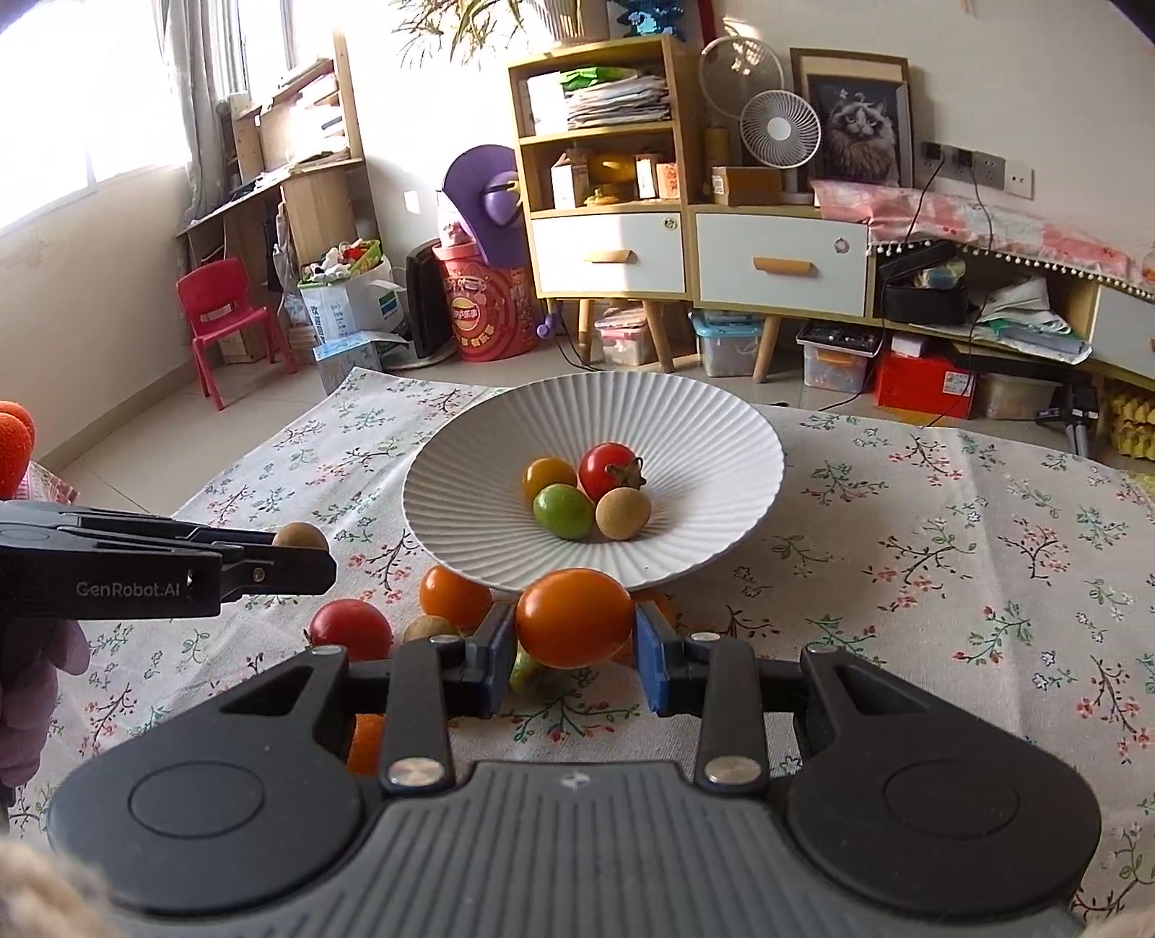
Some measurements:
[request] In a re-render with exponential distance fog, which would show weaker contrast, the orange tomato at (575, 617) or the green tomato at (563, 509)?
Options: the green tomato | the orange tomato
[reply] the green tomato
[request] Using screen coordinates where y increases downward, is the dy needed to move a cursor from the red tomato at (607, 467) to the orange tomato at (575, 617) positive or negative?
Options: negative | positive
[reply] positive
